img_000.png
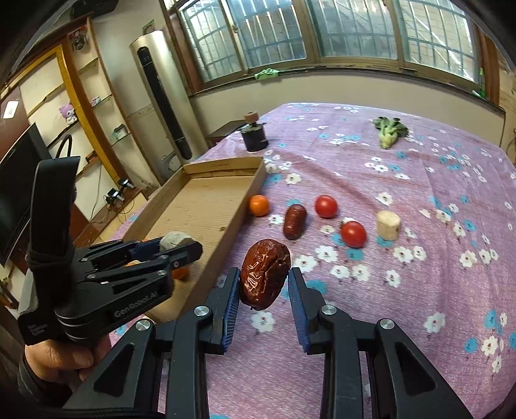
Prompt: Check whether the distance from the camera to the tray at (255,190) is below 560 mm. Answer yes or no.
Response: Yes

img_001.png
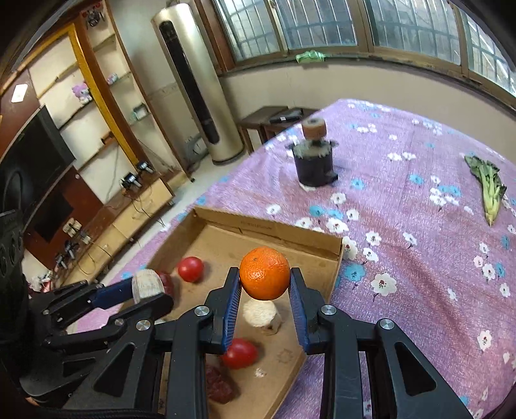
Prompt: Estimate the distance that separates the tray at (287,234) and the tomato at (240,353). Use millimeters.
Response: Around 127 mm

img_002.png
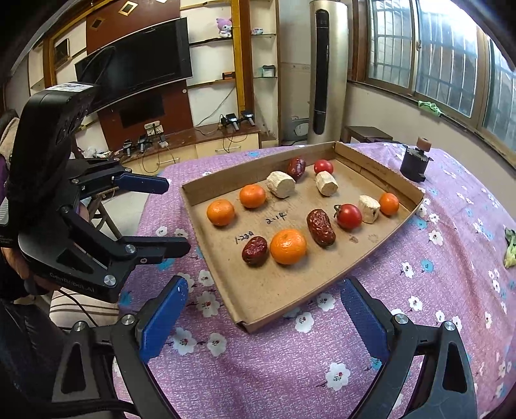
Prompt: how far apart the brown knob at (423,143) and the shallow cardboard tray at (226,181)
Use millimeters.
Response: Around 388 mm

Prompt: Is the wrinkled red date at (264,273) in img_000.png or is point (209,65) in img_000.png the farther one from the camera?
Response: Point (209,65) in img_000.png

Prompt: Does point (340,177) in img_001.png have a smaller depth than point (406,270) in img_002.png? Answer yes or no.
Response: No

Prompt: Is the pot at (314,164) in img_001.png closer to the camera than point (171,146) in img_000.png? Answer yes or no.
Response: Yes

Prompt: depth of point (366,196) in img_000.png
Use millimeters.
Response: Around 255 mm

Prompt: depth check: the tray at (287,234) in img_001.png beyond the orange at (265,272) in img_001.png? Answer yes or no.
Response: Yes

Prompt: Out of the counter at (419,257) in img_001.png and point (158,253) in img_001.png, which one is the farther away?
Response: Point (158,253) in img_001.png

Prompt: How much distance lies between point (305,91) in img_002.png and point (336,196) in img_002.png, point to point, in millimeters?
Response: Around 2079 mm

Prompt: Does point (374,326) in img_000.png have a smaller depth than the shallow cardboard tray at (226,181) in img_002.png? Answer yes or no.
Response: Yes

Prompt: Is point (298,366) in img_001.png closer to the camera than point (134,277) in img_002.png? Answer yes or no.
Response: Yes

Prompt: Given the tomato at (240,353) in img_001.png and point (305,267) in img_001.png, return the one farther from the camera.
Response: Point (305,267) in img_001.png

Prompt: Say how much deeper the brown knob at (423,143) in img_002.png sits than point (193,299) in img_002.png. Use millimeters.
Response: Around 105 mm

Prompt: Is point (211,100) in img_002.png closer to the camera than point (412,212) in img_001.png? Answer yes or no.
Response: No

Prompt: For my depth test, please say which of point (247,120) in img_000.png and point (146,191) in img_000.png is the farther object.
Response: Point (146,191) in img_000.png

